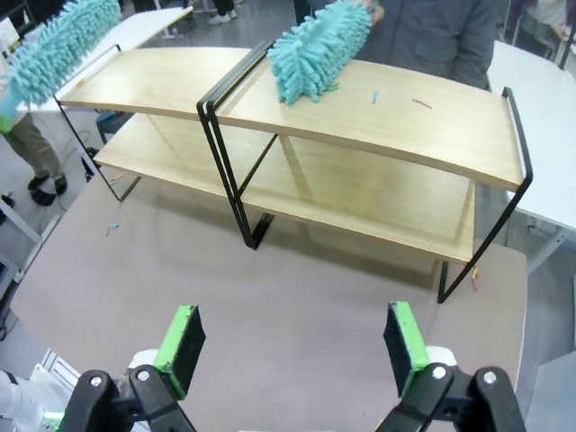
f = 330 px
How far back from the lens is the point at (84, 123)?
244.1 centimeters

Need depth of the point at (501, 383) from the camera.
7.3 centimeters

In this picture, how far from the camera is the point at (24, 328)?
147.0 centimeters

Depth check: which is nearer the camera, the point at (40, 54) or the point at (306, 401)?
the point at (40, 54)

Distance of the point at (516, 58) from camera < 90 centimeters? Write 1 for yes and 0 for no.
0

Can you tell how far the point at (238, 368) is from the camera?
54.0 centimeters

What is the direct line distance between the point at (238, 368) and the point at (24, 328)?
185.7 centimeters

